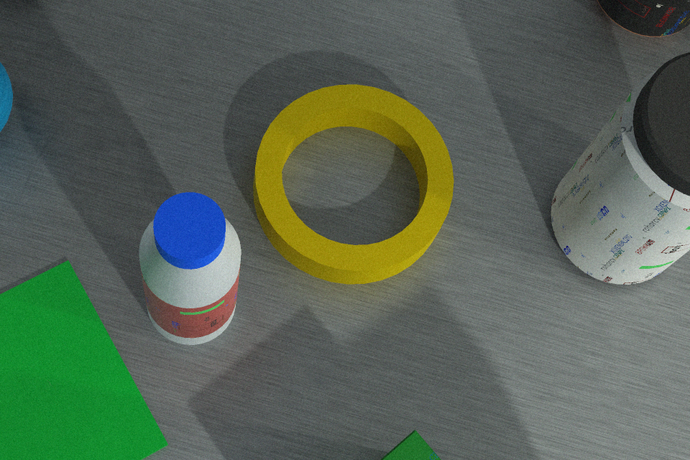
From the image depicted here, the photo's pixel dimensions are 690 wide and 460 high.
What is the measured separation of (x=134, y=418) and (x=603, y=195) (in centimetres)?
25.1

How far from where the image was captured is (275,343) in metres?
0.604

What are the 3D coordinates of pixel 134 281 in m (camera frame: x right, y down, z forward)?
(-0.108, 0.026, 0.606)

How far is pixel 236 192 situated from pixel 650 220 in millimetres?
215

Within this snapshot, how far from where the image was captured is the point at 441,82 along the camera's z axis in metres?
0.663

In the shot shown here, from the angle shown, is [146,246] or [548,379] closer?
[146,246]

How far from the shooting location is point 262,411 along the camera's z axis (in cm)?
59.2

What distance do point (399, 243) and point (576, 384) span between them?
0.118 m

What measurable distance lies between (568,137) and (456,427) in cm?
17.6

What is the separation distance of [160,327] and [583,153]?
229 mm

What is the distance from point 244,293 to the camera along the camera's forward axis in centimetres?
61.1

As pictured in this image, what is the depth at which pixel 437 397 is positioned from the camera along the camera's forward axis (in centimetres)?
60.5

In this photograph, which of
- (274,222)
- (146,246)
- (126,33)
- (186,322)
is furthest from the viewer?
(126,33)

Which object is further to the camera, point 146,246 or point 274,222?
point 274,222

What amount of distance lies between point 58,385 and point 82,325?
0.032 m

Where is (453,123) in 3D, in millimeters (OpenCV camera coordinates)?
(60, -59, 656)

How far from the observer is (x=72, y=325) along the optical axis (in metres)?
0.593

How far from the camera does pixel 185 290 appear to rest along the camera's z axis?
0.515 meters

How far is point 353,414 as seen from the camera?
1.958 feet

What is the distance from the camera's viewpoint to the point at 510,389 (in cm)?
61.1

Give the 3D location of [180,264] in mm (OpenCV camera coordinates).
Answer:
(-69, 14, 496)

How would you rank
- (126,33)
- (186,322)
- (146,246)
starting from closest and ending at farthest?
1. (146,246)
2. (186,322)
3. (126,33)

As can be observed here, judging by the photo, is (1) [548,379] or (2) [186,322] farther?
(1) [548,379]
